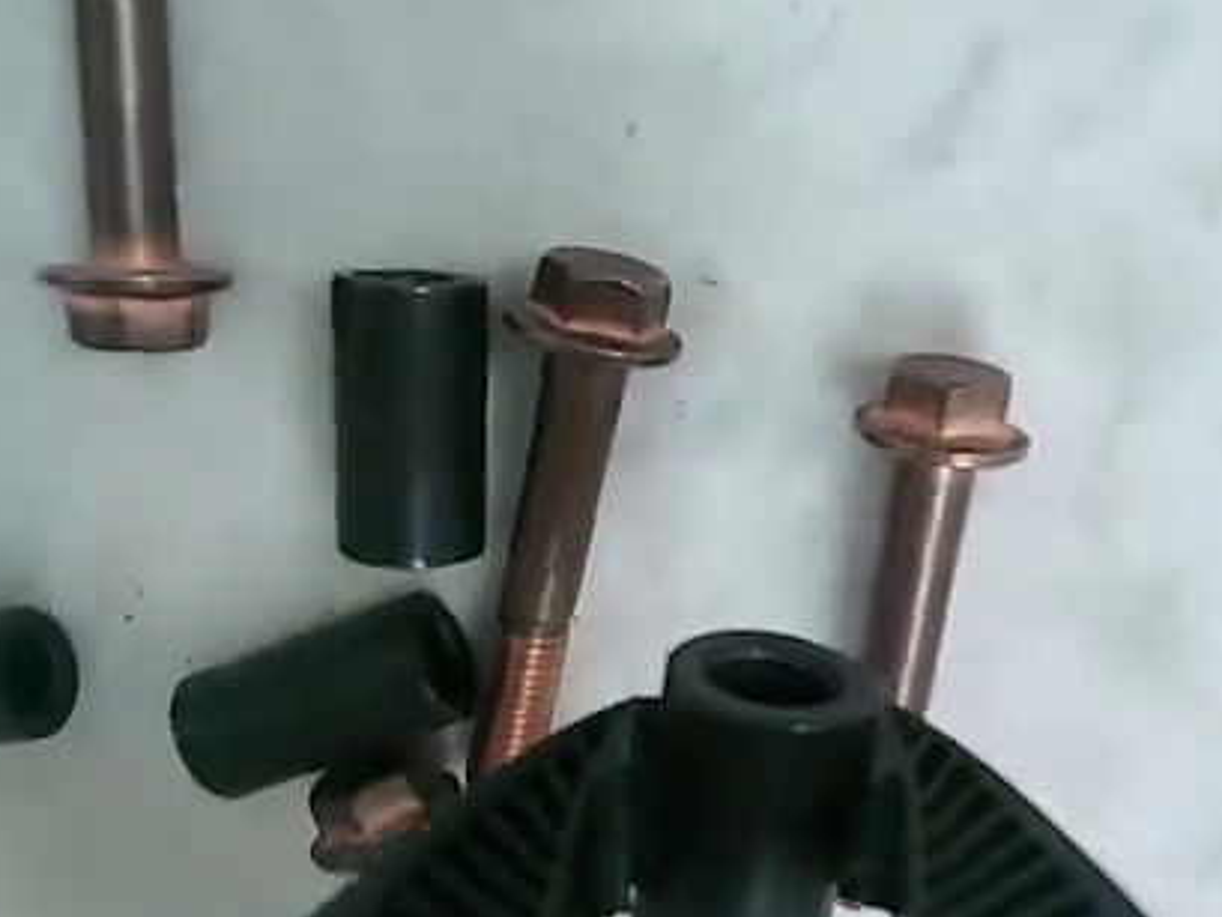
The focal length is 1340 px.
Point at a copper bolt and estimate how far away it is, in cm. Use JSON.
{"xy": [939, 413], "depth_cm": 14.4}
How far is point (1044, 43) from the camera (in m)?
0.145
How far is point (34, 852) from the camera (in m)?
0.186
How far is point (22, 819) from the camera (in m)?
0.185
